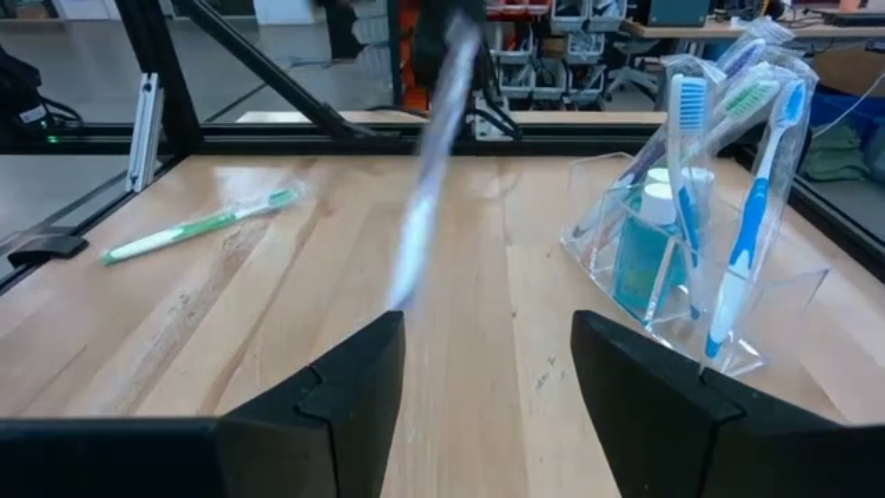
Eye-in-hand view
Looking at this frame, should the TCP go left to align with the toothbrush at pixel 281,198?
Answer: Yes.
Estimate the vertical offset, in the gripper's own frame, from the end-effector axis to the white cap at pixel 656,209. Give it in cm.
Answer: 2.3cm down.
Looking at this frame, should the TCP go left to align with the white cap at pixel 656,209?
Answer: No.
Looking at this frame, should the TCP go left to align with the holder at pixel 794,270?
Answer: No.
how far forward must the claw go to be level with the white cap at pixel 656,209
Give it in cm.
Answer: 19.0cm.
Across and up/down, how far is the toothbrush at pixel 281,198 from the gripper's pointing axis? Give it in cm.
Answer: 18.7cm to the left / 6.1cm down.
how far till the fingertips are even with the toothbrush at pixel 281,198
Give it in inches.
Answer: 14.8in.
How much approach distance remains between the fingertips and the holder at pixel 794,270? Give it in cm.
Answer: 25.1cm.
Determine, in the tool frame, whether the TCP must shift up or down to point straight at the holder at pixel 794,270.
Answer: Down.
